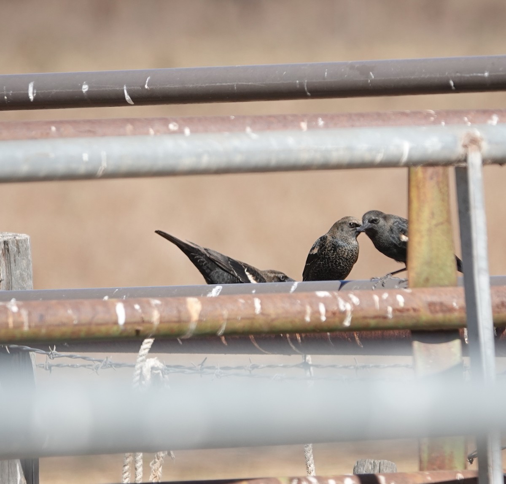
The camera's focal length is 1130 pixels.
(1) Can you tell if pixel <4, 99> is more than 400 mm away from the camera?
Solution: yep
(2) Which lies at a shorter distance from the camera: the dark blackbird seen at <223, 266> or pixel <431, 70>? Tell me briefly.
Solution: Going with pixel <431, 70>.
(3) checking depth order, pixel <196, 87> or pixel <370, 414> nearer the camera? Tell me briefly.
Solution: The closer one is pixel <370, 414>.
